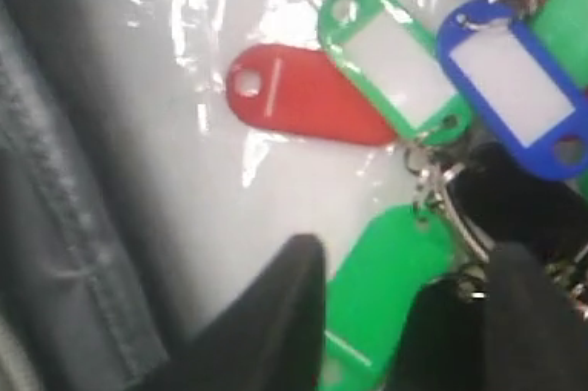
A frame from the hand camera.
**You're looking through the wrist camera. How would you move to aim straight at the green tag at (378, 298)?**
About 0.2 inches left and 1.2 inches down.

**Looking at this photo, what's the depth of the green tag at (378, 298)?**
It's about 6.7 inches away.

